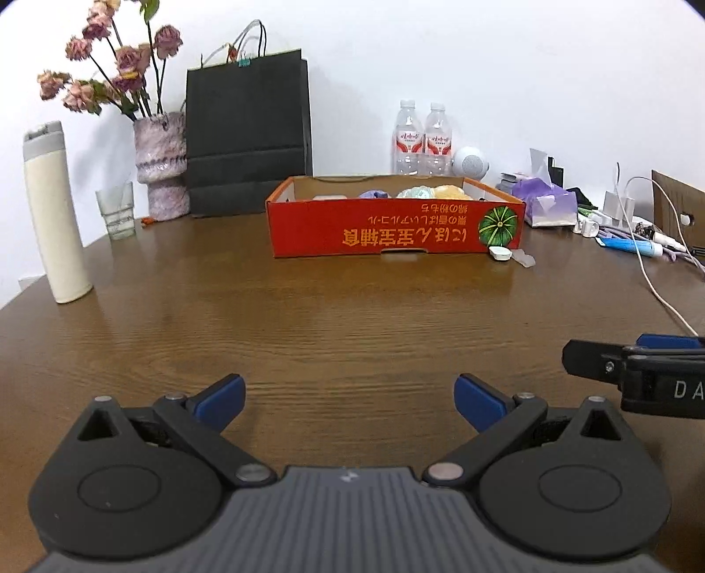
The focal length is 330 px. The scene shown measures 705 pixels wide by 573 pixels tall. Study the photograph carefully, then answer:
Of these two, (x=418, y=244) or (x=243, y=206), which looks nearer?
(x=418, y=244)

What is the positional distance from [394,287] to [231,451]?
26.8 centimetres

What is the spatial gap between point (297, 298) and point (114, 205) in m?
0.500

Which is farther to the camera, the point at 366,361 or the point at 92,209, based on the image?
the point at 92,209

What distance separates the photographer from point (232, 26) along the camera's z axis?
0.528 meters

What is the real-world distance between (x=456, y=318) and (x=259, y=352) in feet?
0.535

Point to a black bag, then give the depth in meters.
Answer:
(247, 137), 0.564 meters

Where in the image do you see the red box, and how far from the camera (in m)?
(397,229), 0.384 m

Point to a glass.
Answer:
(117,214)

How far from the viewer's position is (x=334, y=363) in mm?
222

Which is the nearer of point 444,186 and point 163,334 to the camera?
point 163,334

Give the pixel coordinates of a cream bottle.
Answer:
(53, 212)

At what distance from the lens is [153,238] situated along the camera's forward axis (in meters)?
0.520

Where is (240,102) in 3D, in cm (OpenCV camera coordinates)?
(-21.3, -37.4, 53.3)

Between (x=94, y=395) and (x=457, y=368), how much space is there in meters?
0.264

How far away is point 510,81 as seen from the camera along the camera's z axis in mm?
590

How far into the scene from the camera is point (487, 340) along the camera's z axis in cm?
23.9

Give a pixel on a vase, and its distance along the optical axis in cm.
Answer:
[163,163], 57.2 cm

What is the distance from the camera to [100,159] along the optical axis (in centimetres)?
65.7

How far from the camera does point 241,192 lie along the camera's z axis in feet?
2.005

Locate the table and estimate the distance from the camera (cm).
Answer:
(353, 318), 27.3 cm

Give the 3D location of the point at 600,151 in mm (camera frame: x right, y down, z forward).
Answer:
(695, -399, 650)

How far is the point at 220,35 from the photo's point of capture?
537 mm
